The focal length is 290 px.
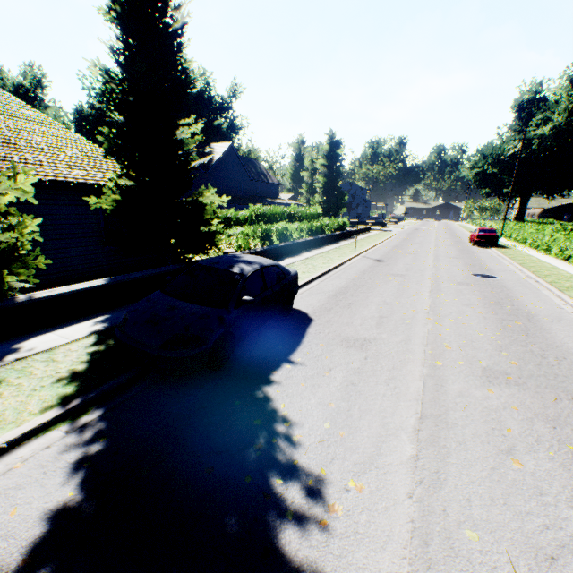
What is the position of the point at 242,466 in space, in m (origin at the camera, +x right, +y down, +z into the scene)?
(-0.51, 2.09, 3.32)

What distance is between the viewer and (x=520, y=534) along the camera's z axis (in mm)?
2719

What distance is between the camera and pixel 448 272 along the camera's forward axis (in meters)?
14.4

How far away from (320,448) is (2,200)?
7.89 metres

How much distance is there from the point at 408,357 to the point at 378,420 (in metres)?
2.21

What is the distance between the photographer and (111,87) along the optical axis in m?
9.20

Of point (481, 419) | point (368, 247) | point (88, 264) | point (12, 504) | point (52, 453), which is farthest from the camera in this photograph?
point (368, 247)

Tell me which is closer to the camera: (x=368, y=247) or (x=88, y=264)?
(x=88, y=264)

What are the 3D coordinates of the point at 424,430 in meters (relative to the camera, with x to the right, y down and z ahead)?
(1.92, 1.99, 3.98)

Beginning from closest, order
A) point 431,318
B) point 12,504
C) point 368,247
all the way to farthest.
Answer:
1. point 12,504
2. point 431,318
3. point 368,247

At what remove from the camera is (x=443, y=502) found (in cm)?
299

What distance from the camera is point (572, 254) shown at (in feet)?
56.7

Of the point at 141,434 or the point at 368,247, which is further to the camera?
the point at 368,247

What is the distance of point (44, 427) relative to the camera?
375 cm

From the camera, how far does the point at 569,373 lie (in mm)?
5562

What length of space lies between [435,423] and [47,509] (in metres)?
4.67

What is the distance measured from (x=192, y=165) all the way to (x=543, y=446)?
473 inches

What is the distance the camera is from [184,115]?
4988cm

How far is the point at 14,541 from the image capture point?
8.30 ft

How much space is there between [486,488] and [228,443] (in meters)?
2.99

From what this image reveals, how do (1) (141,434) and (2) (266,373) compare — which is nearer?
(1) (141,434)

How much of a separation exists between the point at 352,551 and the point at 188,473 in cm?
183

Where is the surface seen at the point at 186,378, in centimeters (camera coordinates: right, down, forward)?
(-173, 159, 498)
